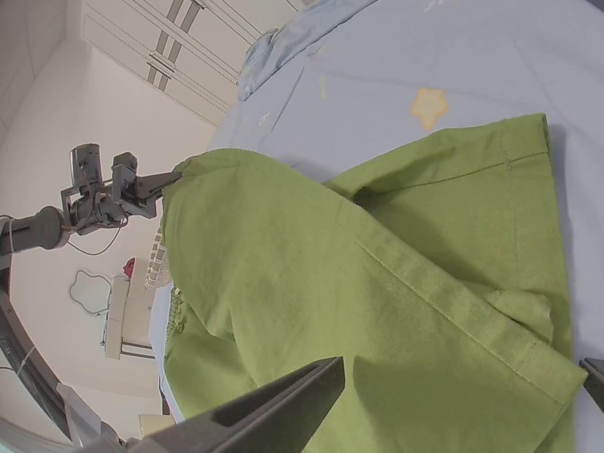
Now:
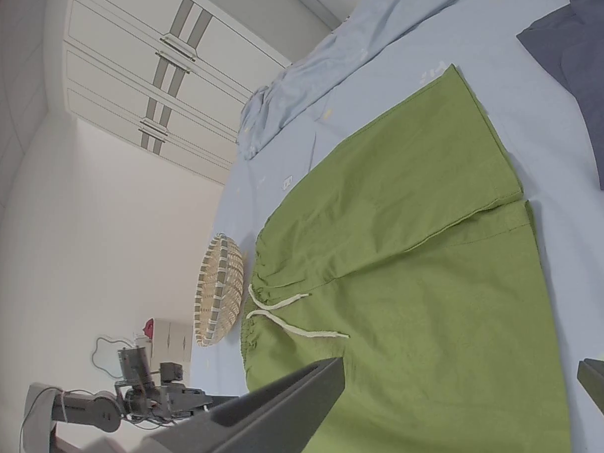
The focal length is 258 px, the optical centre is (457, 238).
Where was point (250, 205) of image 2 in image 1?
[228, 144]
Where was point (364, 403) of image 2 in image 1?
hidden
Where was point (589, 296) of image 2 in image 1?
out of view
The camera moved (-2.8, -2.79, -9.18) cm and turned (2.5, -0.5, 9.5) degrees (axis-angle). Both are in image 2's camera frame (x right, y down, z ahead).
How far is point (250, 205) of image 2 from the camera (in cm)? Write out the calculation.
Match in image 1: (228, 144)
Lens distortion: too large to triangulate
Depth by eye ≈ 62.6 cm
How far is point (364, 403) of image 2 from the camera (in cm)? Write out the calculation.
Match in image 1: hidden, so can't triangulate
Depth by eye ≈ 23.4 cm
